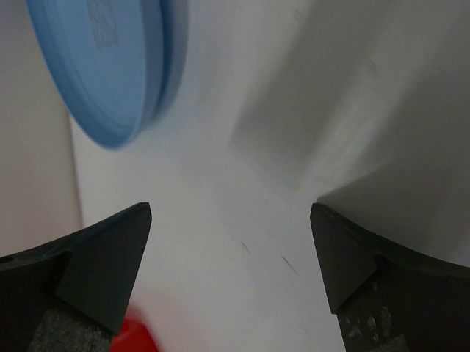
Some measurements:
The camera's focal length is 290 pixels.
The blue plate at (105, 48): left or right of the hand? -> I'd say left.
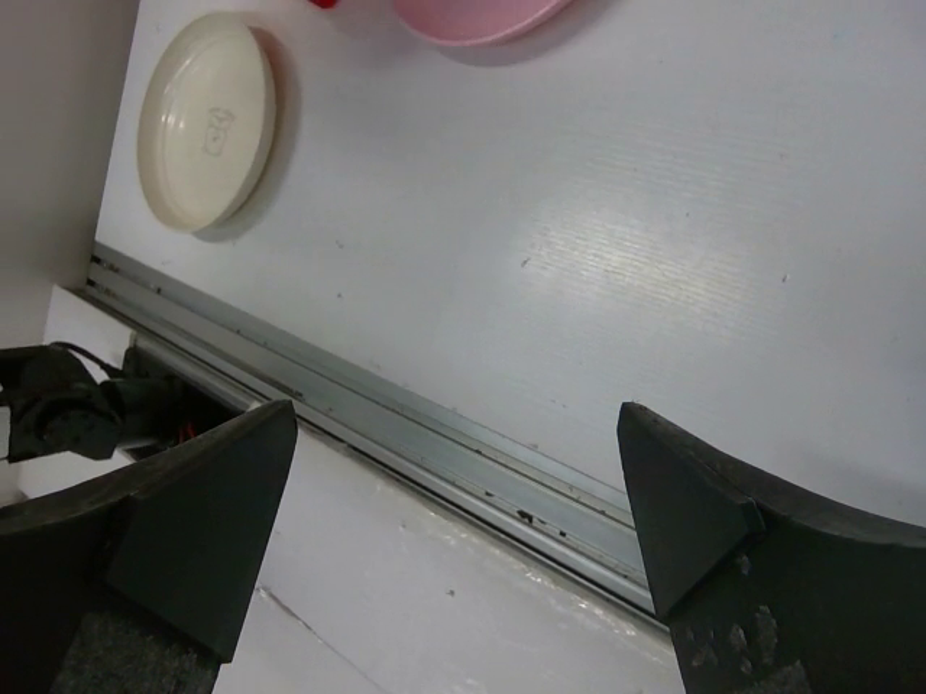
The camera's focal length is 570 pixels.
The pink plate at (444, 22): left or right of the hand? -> I'd say left.
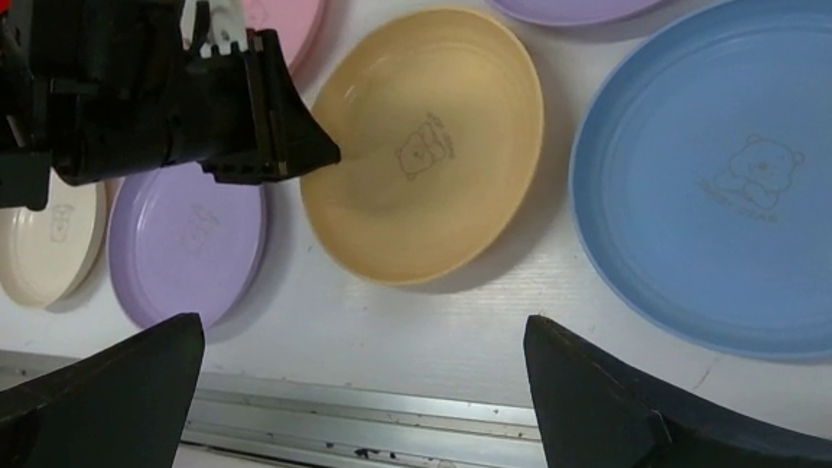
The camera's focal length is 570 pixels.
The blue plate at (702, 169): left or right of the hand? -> I'd say right.
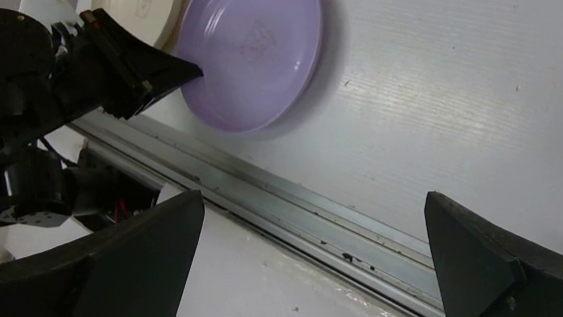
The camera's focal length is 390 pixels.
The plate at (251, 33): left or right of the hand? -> I'd say left.
